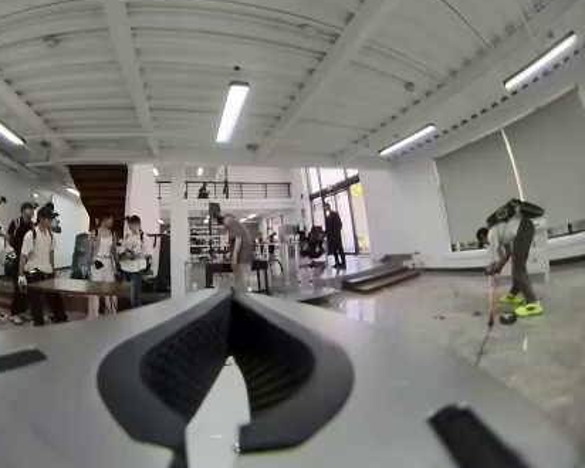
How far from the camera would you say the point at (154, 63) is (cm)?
124.3 cm
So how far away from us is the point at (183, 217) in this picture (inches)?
127.4 in
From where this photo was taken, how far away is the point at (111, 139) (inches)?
91.6 in
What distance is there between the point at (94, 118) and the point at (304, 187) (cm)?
432.1 cm
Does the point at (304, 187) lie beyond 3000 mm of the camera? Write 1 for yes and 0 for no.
1
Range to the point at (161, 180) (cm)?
379.2 cm
